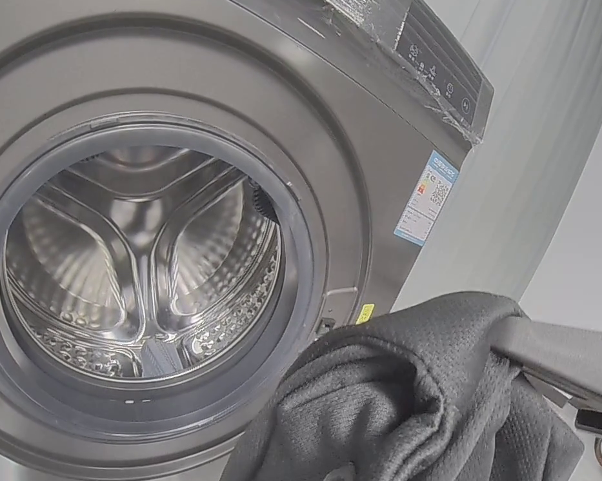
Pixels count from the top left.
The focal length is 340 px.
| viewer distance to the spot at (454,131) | 14.6 in |
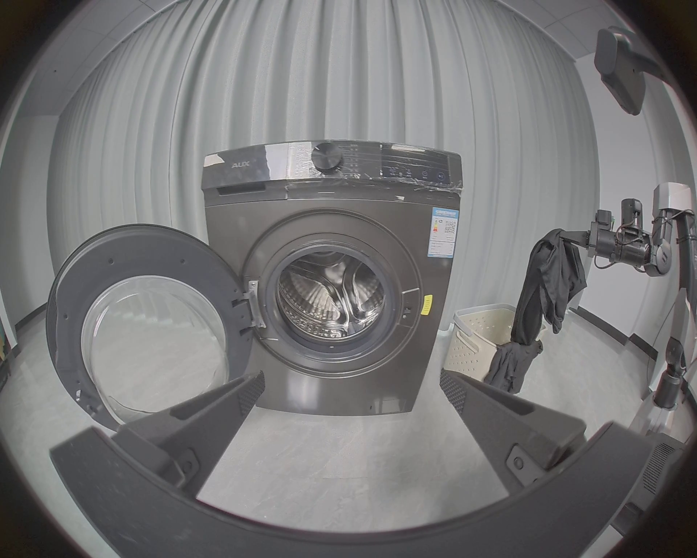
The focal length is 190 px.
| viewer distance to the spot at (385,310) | 18.2 in |
